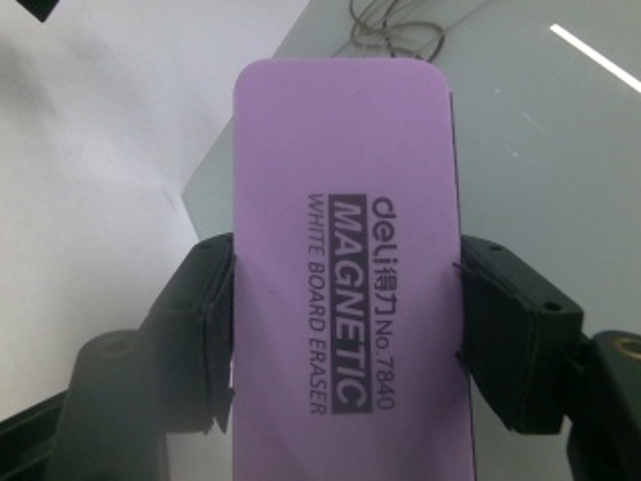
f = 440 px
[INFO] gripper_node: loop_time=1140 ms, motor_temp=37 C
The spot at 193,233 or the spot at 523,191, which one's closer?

the spot at 523,191

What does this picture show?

A purple magnetic whiteboard eraser is held between the two black jaws of a gripper.

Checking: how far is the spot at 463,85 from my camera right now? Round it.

6 inches

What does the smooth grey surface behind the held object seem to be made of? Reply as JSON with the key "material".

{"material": "glass or glossy plastic"}

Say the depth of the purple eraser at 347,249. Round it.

3 inches

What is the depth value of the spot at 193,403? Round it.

3 inches

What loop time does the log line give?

The loop time is 1140 ms.

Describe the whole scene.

Two black gripper jaws hold a purple Deli whiteboard eraser from its left and right sides. Behind it are a smooth grey surface with a bright streak of reflected light and a pale white area on the left. Some thin, looped cord or wire lies near the top.

